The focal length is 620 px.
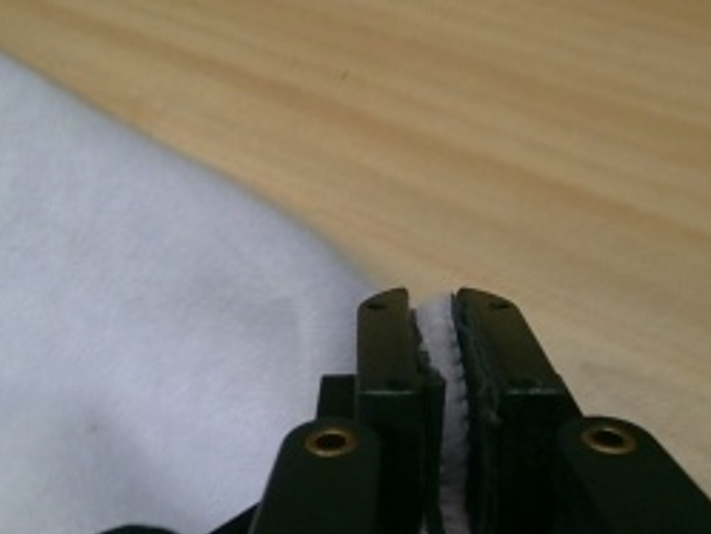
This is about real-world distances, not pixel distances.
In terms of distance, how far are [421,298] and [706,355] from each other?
68mm

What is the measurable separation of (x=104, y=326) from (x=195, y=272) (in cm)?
2.6

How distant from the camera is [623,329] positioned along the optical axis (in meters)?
0.145

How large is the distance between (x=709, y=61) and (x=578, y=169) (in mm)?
57

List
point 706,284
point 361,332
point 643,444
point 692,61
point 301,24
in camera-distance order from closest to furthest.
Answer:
point 643,444
point 361,332
point 706,284
point 692,61
point 301,24

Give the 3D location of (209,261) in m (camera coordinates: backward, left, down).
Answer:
(-0.162, 0.038, -0.001)

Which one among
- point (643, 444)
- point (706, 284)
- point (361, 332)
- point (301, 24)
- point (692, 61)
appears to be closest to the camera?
point (643, 444)

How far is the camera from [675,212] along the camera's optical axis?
0.519 ft

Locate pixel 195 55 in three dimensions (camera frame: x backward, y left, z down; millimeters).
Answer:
(-210, 52, -69)

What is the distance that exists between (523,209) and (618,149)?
0.109ft

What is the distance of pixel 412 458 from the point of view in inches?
3.01

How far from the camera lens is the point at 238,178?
18.2 centimetres

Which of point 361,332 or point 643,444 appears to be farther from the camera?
point 361,332

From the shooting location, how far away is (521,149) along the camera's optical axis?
6.86 inches

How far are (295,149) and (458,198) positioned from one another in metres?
0.050

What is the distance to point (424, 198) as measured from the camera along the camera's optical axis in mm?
170

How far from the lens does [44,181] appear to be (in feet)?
0.599

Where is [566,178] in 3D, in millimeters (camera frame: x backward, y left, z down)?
(-168, -58, -24)

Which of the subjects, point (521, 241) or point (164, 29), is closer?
point (521, 241)

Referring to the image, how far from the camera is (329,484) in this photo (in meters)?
0.062

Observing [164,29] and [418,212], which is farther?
[164,29]

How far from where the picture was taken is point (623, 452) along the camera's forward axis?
0.065 meters

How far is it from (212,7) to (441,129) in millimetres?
98
